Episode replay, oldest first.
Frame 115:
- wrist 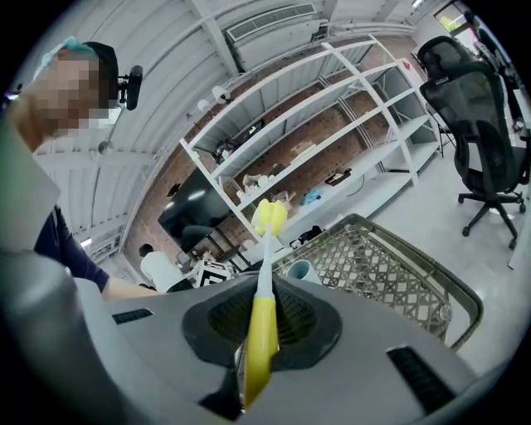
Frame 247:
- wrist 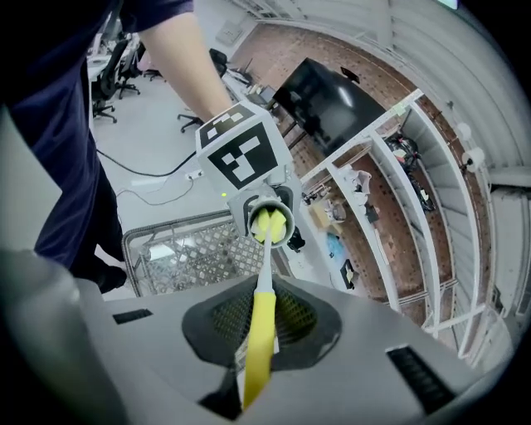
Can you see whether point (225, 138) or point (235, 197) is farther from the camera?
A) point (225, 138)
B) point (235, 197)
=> B)
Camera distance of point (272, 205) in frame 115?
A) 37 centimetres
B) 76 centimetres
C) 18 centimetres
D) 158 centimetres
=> C)
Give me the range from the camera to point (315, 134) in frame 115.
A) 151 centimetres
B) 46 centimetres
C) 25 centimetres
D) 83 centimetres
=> A)
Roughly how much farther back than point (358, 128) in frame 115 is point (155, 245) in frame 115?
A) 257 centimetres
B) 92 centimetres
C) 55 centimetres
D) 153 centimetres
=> B)
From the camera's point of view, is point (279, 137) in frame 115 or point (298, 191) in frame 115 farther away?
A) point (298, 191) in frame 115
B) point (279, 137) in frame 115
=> A)
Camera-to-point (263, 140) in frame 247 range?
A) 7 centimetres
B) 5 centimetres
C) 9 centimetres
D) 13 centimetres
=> C)
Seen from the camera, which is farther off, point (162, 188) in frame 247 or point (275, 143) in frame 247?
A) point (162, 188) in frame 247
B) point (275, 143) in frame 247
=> A)
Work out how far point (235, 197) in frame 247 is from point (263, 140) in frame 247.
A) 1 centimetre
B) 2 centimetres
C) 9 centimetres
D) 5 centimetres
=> C)
